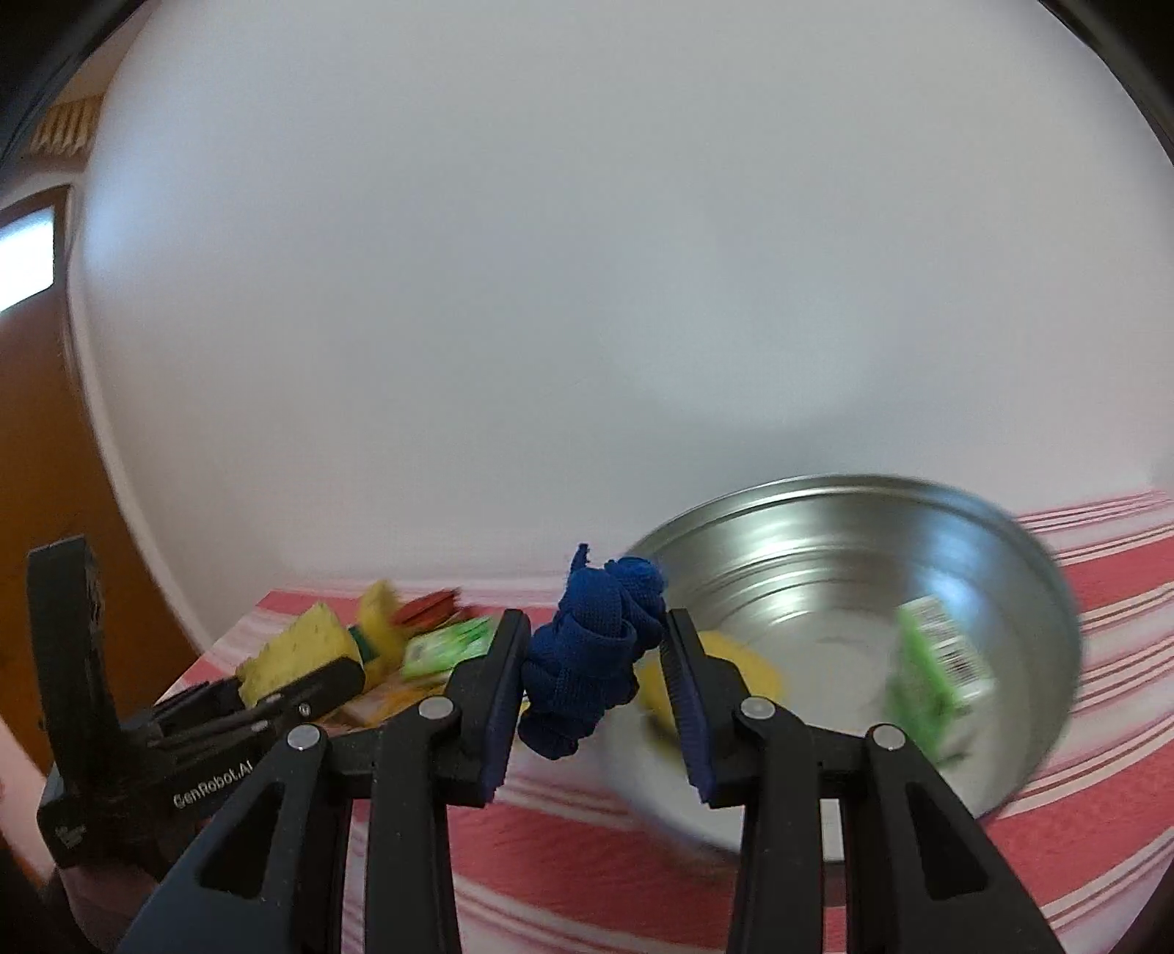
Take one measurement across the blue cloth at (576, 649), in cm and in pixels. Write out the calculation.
Real size ≈ 2.5 cm
Edge pixels: (537, 630), (634, 677)
Size in pixels = √((634 - 537)² + (677 - 630)²) = 108 px
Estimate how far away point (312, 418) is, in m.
0.450
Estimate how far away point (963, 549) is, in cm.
20.2
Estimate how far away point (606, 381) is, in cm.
32.8
